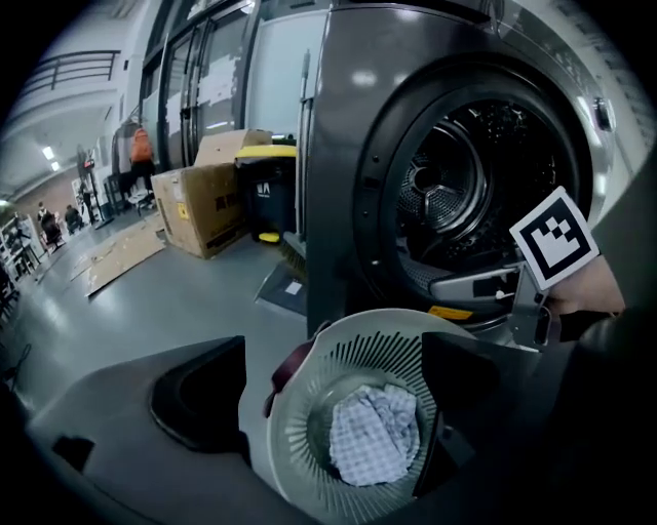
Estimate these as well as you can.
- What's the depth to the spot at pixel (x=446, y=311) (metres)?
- 0.258 metres
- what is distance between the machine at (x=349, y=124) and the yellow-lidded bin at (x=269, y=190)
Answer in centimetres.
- 69.2 centimetres
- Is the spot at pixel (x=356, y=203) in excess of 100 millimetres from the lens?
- yes
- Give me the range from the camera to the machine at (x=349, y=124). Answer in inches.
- 5.5 inches
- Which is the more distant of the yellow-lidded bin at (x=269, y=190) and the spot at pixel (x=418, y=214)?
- the yellow-lidded bin at (x=269, y=190)
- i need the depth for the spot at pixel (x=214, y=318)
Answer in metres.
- 0.480 metres
